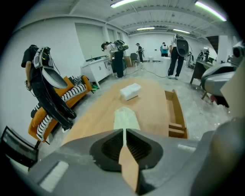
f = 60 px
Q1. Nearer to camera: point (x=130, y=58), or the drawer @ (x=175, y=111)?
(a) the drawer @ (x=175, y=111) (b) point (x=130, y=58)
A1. a

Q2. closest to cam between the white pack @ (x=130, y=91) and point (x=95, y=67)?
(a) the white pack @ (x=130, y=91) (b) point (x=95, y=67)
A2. a

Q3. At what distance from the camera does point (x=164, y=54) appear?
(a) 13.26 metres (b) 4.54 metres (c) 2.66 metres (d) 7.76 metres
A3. c

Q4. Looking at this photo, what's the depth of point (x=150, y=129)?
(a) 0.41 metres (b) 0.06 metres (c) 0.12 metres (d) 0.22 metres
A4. d

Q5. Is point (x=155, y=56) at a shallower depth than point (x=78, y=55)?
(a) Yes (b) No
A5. b

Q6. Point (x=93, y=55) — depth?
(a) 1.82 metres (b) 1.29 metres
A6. a

